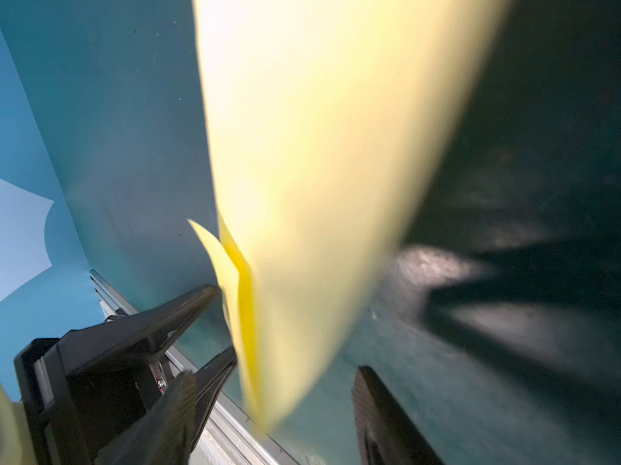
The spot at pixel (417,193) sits 9.3cm from the camera.
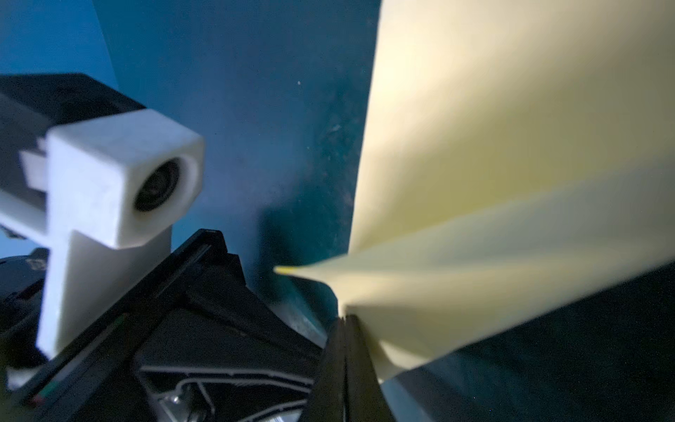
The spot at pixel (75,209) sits 6.2cm from the camera.
